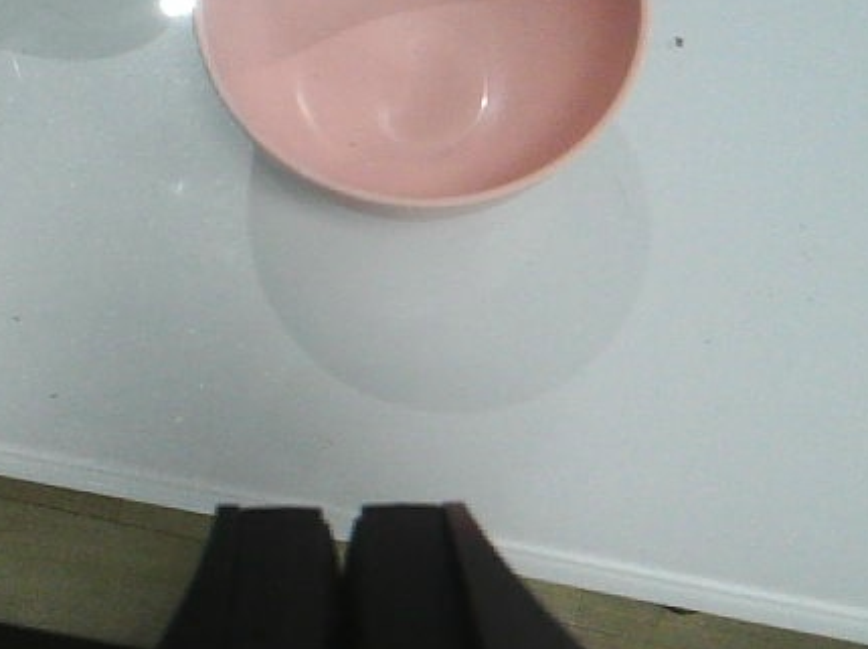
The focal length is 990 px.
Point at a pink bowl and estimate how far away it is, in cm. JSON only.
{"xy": [417, 21], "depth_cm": 34.1}
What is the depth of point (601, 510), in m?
0.305
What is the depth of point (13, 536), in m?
1.079
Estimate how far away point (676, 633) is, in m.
1.010
